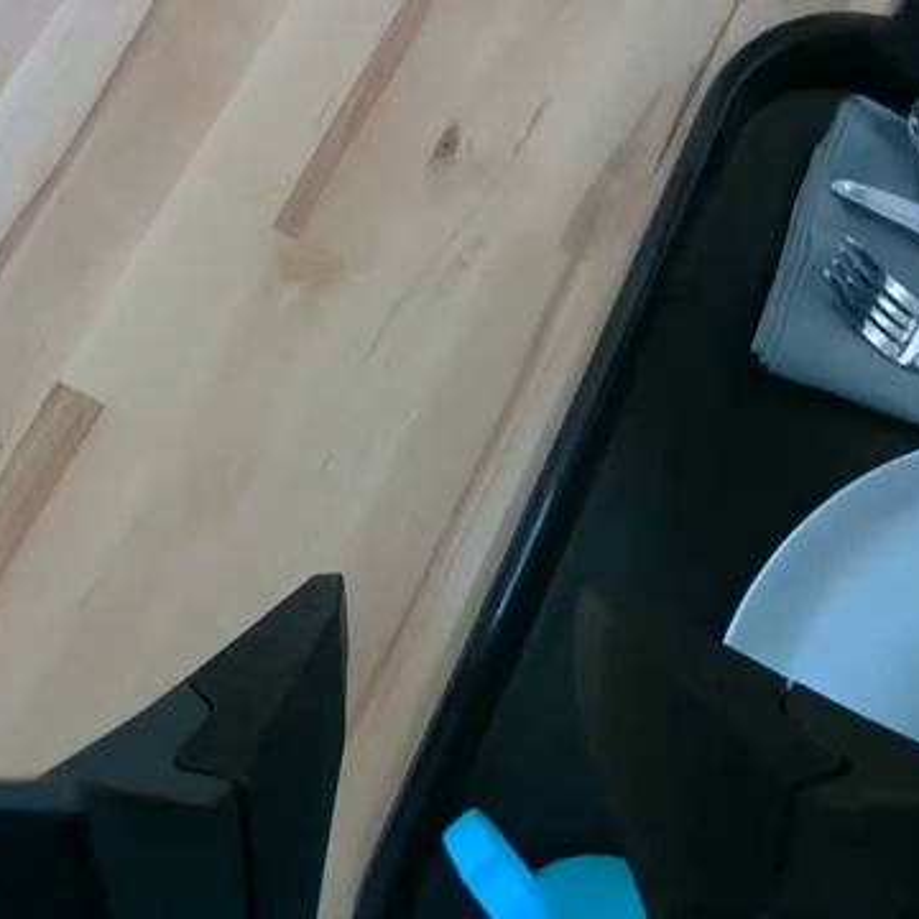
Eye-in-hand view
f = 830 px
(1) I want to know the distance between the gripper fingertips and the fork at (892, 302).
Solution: 313 millimeters
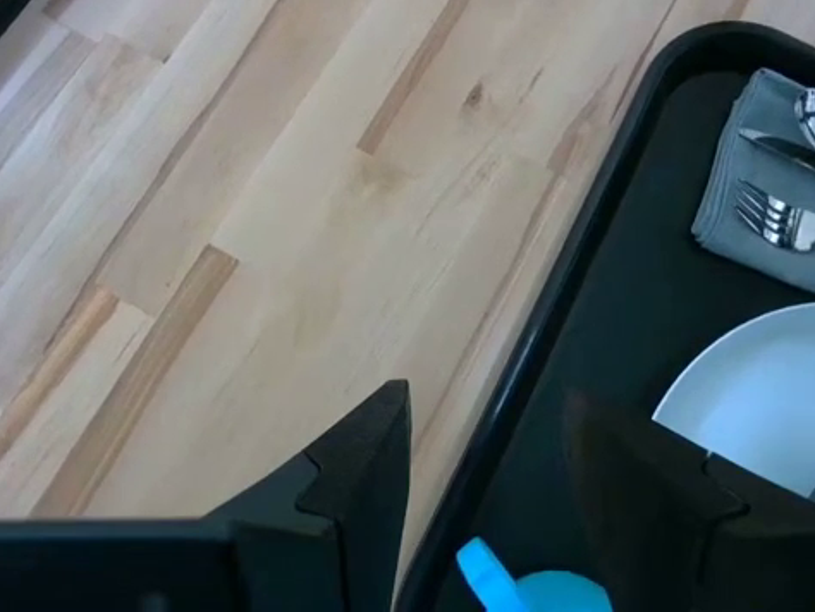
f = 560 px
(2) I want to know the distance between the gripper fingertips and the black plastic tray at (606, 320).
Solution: 243 millimeters
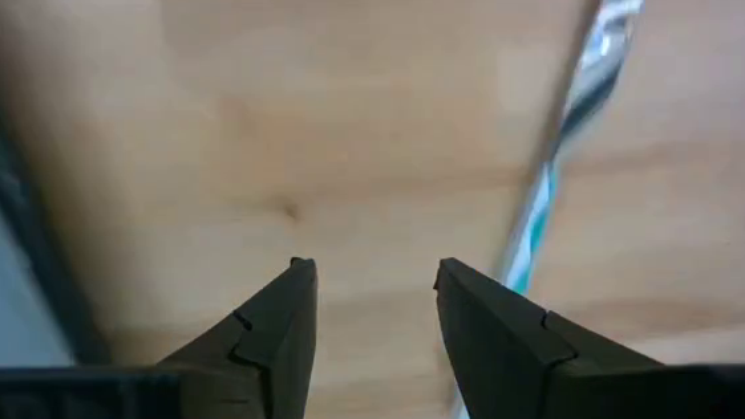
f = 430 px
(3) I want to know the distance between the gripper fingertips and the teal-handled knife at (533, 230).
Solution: 94 millimeters
